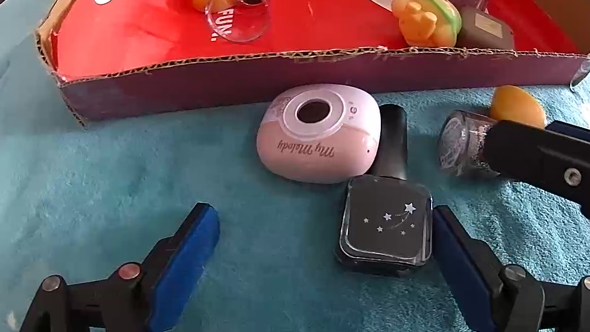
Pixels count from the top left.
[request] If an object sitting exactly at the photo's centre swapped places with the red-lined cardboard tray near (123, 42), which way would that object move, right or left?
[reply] left
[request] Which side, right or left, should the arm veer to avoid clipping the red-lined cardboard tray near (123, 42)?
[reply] right
